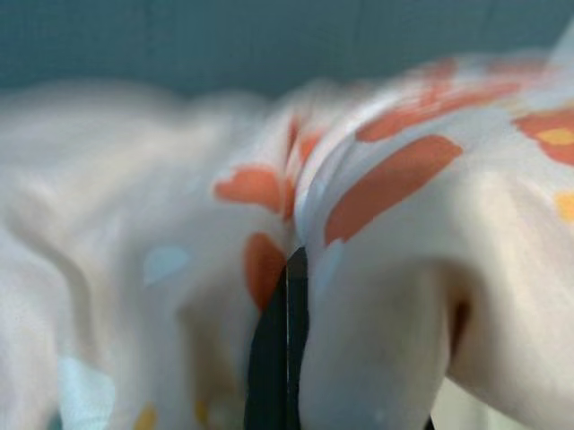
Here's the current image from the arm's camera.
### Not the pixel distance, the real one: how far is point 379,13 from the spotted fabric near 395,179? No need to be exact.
Straight line: 35 centimeters.

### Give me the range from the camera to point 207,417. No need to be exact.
Maybe 6 centimeters.

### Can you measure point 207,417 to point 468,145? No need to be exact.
Close to 7 centimeters.

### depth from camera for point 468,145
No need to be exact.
It's roughly 8 centimeters from the lens.

